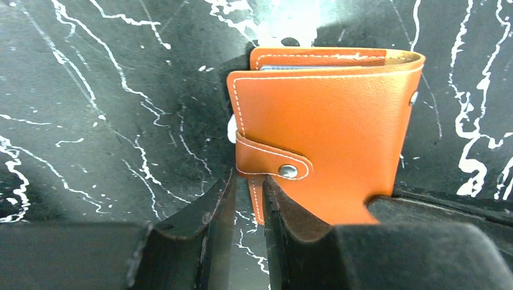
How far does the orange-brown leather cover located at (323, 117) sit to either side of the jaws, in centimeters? 3.5 cm right.
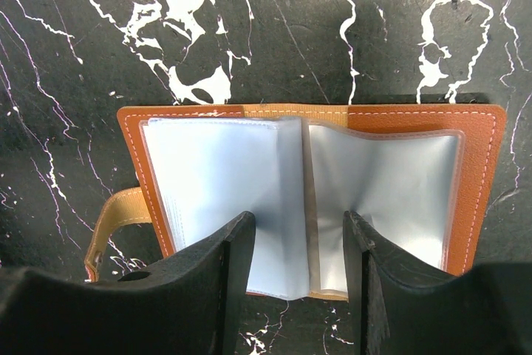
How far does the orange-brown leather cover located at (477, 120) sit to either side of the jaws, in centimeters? 7.1 cm right.
